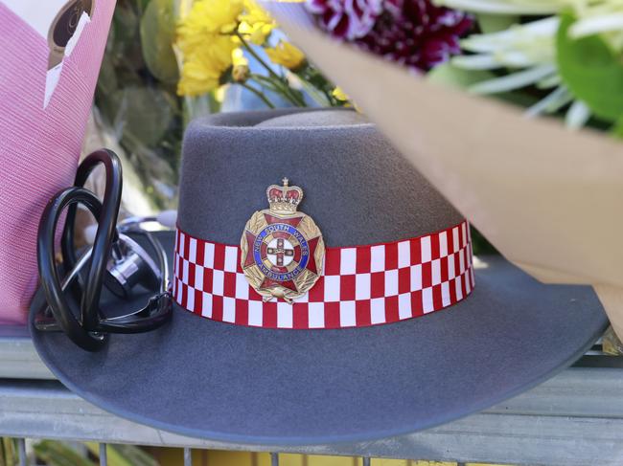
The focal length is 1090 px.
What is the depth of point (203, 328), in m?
0.65
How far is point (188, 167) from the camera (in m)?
0.67
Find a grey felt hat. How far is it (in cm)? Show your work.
Location: (324, 359)
Opposite edges: (33, 328), (600, 305)
Size in the image = √((600 − 33)² + (328 − 305)²) = 567 px
Physical size ≈ 32.3 cm
Depth = focal length × physical size / size in the image = 1090 × 32.3 / 567 = 62.1 cm
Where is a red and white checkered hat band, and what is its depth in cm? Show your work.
Location: (336, 287)
Opposite edges: (175, 290), (472, 276)
Size in the image = √((472 − 175)² + (290 − 276)²) = 297 px
Physical size ≈ 17.4 cm
Depth = focal length × physical size / size in the image = 1090 × 17.4 / 297 = 63.9 cm
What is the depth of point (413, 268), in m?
0.64
